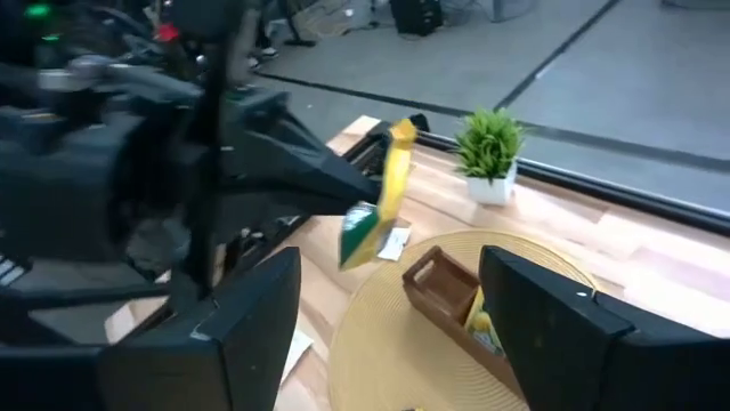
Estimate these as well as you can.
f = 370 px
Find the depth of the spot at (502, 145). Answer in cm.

Roughly 54 cm from the viewpoint.

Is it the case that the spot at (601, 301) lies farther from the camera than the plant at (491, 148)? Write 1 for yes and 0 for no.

0

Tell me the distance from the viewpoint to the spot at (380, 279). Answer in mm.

It's 596 mm away.

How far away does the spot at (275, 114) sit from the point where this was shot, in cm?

Close to 19 cm.

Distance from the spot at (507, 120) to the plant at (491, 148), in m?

Approximately 0.05 m.

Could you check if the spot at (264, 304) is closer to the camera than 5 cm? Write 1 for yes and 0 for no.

0

